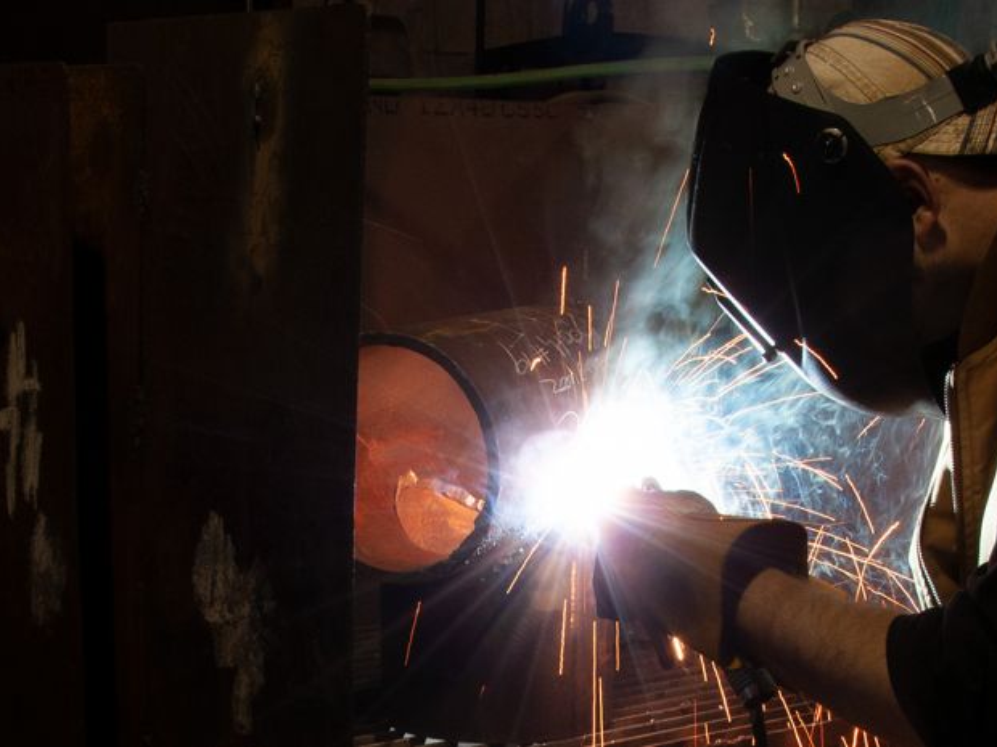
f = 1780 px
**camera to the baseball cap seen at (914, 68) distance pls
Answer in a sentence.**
The camera is separated from the baseball cap seen at (914, 68) by 5.0 feet.

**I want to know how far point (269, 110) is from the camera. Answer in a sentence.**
From the lens, point (269, 110) is about 4.8 feet away.

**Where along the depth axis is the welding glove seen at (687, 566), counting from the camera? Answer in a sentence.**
Along the camera's viewing axis, the welding glove seen at (687, 566) is 5.4 feet out.

